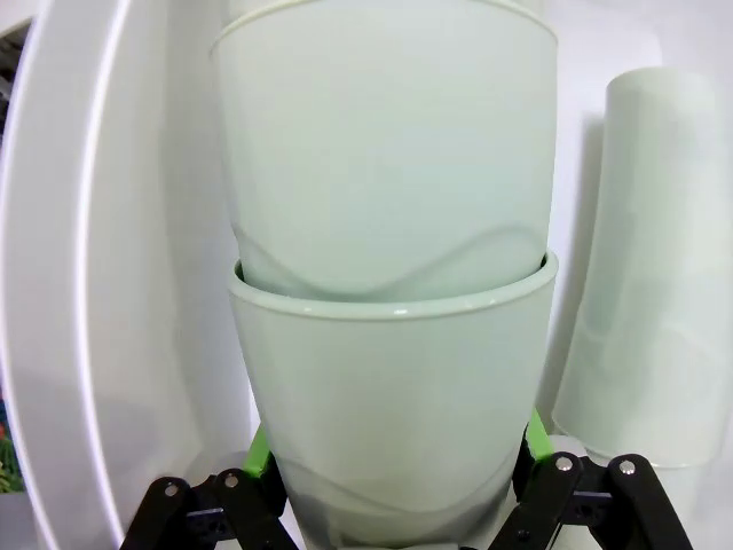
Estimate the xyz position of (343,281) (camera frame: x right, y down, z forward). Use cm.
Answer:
(-0.4, 0.0, 7.1)

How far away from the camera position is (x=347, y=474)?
0.275ft

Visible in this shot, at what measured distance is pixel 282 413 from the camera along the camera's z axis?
0.085 metres

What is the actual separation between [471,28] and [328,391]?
2.66 inches

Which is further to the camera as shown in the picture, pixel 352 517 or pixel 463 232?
pixel 352 517

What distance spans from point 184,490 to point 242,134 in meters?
0.083

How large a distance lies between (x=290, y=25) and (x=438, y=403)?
0.071 metres

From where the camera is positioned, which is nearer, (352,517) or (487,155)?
(487,155)

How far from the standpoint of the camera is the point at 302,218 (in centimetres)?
6.8

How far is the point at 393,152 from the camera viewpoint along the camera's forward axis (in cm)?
6.2

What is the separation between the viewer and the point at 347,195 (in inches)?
2.57

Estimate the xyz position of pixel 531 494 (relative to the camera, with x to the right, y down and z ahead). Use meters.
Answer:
(0.038, 0.049, 0.083)

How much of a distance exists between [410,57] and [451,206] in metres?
0.025

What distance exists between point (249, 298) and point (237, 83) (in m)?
0.040

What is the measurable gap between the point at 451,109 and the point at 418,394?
1.96 inches

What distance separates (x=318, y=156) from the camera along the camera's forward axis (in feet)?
0.209

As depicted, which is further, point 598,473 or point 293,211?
point 598,473

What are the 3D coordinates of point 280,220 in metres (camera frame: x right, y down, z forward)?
(-0.015, -0.011, 0.070)

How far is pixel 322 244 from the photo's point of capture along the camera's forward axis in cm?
6.9

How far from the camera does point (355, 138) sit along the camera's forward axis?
61 mm

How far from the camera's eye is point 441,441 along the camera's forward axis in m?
0.080
